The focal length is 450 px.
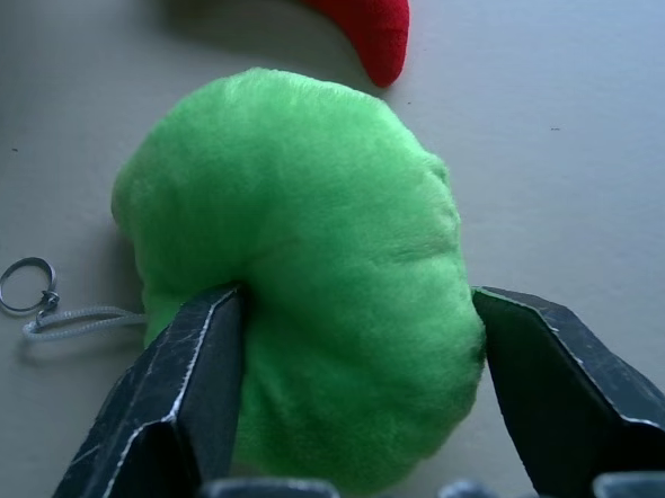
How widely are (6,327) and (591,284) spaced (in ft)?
0.55

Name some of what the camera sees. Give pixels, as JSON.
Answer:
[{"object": "table", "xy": [581, 147]}]

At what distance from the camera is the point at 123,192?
10.8cm

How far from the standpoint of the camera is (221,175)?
0.09 m

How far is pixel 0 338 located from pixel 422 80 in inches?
5.96

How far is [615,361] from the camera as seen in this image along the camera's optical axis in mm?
67

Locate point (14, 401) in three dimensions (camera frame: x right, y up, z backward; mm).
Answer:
(-84, -40, -115)

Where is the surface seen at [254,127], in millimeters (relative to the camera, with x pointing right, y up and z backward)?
(-16, 25, -91)

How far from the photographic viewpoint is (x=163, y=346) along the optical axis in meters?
0.07

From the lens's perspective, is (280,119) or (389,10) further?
(389,10)

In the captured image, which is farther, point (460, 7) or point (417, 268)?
point (460, 7)

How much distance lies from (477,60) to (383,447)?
0.435 ft

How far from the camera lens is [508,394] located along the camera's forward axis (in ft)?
0.28

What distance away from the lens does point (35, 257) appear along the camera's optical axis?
128 mm

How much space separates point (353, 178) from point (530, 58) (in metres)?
0.11

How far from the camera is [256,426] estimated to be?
0.09 metres

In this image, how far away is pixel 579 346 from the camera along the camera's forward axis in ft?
0.23
